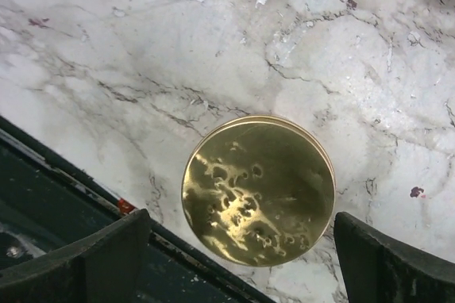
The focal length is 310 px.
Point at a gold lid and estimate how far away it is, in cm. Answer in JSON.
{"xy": [257, 189], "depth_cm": 16.4}
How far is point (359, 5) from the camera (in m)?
0.196
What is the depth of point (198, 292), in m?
0.265
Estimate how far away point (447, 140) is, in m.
0.215
